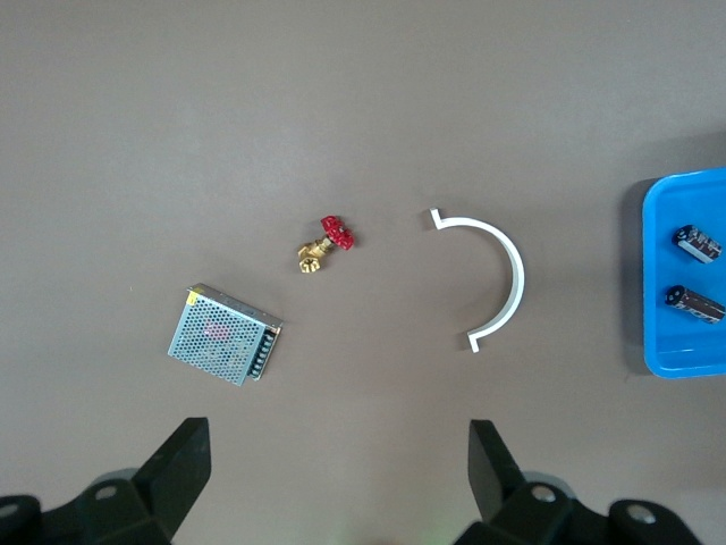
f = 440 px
Would the point at [193, 115] be more than 30 cm from the camera in this shot? Format: JSON
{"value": true}

What is the depth value of the point at [201, 365]? Answer in centimetres. A rough figure will do. Format: JSON
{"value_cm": 61}

I need the actual distance from the point at [530, 144] to the point at [125, 353], not the on-screen one. Answer in centimetres. A rough figure will do. Format: JSON
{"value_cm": 63}

How much depth separates the point at [530, 144] from the point at [125, 353]? Answer in centimetres. A rough figure will do. Format: JSON
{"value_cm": 8}

Please report the distance between the lens and the point at [59, 115]. Answer in centimetres. A rough figure will do. Format: JSON
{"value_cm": 57}

